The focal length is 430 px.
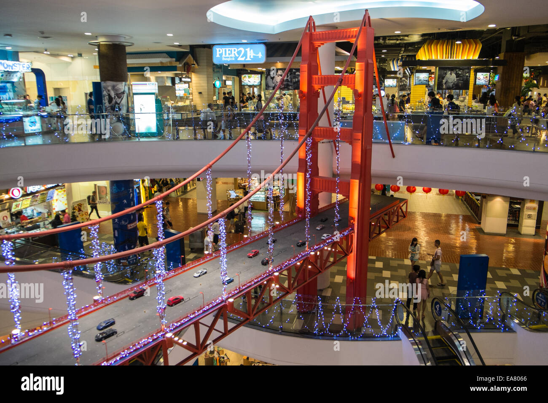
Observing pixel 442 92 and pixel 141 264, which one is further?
pixel 442 92

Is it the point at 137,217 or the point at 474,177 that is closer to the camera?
the point at 474,177

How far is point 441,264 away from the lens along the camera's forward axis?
40.1 ft

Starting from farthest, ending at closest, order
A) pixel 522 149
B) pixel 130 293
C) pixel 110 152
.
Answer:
pixel 110 152 > pixel 522 149 > pixel 130 293

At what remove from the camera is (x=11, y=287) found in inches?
216

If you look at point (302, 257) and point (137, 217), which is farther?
point (137, 217)

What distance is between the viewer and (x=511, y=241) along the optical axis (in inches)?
599

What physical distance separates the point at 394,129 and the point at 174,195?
41.5 ft

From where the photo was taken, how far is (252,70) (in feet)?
81.5

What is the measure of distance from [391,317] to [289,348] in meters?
2.20

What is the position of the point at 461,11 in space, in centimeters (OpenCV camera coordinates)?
(434, -439, 984)

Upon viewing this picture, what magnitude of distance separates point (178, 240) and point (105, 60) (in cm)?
612

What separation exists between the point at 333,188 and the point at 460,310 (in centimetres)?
365

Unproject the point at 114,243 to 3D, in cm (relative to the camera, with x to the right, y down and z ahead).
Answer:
(-509, 135, 1358)

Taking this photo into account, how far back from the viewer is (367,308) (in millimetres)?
8656

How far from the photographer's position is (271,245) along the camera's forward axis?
8.19 metres

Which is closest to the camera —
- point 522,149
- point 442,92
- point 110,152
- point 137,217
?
point 522,149

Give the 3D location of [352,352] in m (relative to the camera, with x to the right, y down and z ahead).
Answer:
(1.62, 3.12, 8.78)

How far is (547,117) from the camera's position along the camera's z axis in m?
9.51

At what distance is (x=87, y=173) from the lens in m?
11.9

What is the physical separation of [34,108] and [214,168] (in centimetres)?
506

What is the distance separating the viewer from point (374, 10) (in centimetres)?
980

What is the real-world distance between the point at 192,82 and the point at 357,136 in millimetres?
14456
